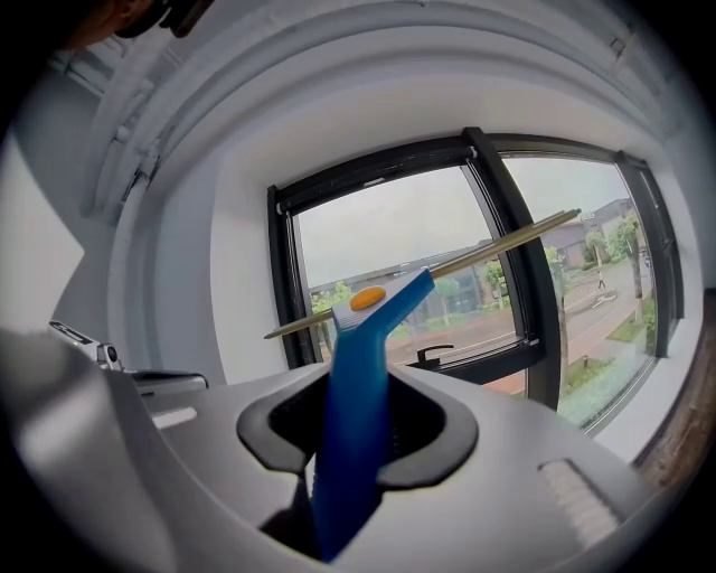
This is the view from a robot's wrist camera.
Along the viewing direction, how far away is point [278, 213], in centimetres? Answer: About 63.7 cm.
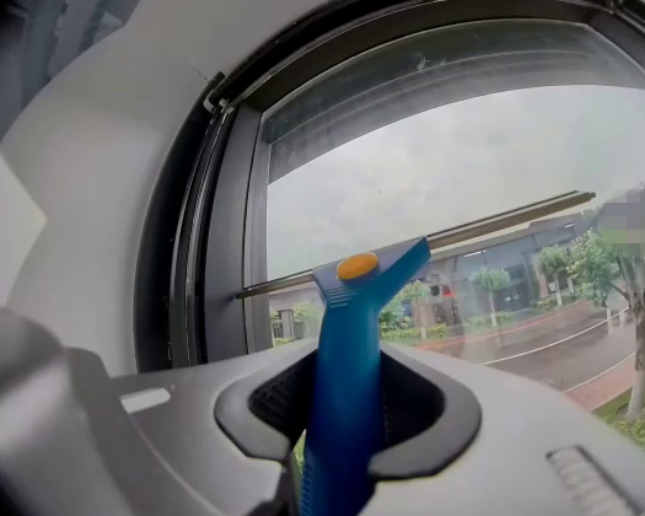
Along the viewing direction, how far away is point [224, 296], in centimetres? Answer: About 20.5 cm.
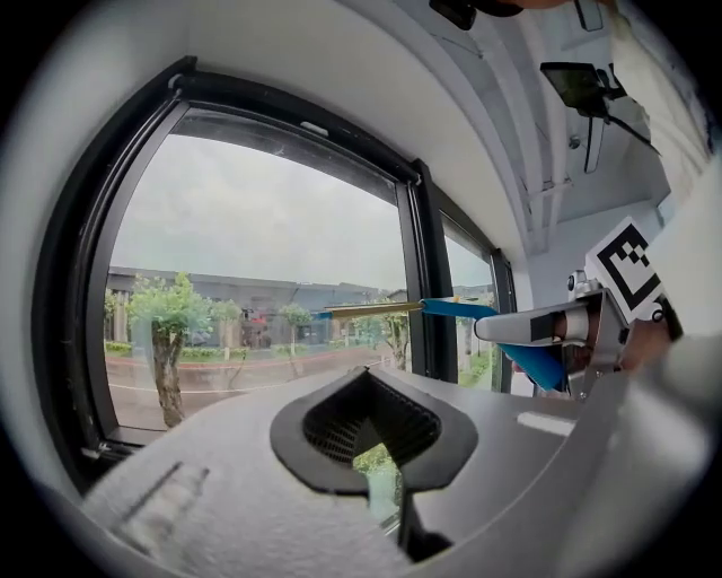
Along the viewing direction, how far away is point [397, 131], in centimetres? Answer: About 49.3 cm.
